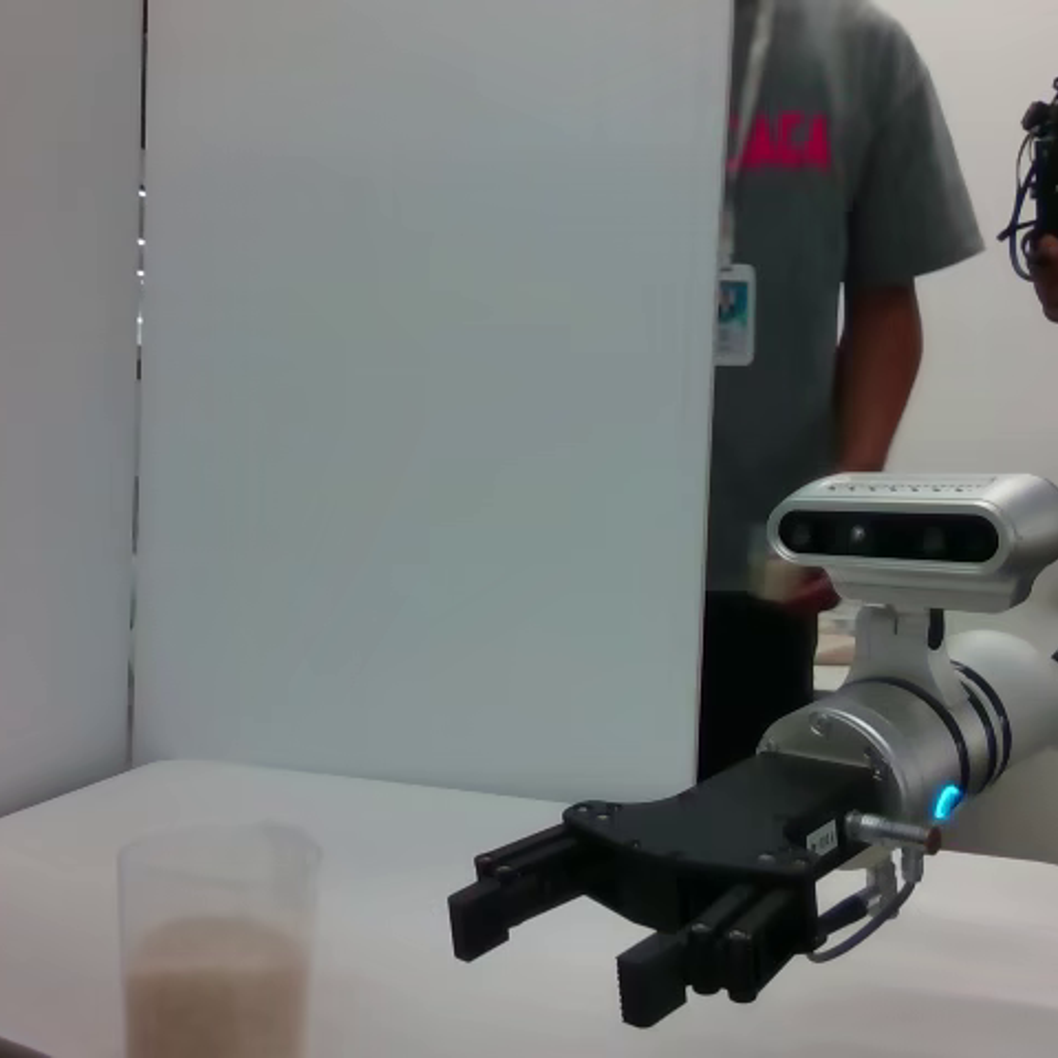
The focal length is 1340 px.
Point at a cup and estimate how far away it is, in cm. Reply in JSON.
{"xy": [221, 937], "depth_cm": 40.9}
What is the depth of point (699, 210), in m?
0.80
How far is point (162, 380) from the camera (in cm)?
91.9
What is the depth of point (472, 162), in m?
0.84
